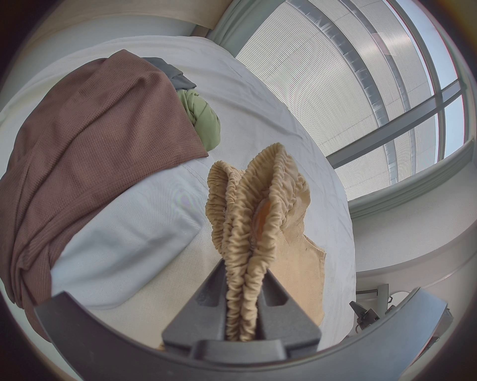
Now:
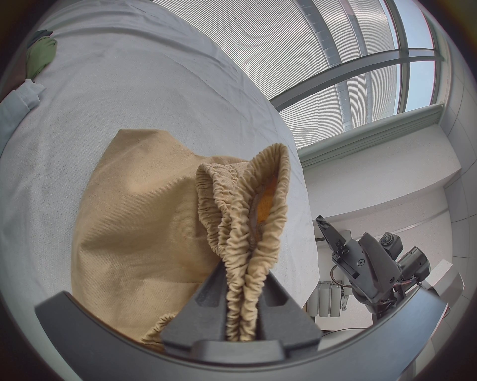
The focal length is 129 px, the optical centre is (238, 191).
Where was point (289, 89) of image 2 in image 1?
[344, 148]
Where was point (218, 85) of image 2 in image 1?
[307, 167]
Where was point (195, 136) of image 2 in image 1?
[308, 219]
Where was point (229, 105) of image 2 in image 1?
[315, 184]
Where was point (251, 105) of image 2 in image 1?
[322, 176]
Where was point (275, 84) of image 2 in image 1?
[332, 144]
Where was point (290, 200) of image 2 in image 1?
[345, 256]
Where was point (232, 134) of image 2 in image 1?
[320, 211]
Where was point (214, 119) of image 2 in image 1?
[312, 202]
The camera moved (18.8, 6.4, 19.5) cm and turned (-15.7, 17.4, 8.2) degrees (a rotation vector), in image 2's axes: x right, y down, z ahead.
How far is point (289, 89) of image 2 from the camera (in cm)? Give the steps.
In image 1: (344, 148)
Lens distortion: too large to triangulate
Depth by eye ≈ 96.3 cm
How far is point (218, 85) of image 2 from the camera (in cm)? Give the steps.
In image 1: (307, 167)
Lens distortion: too large to triangulate
Depth by eye ≈ 35.9 cm
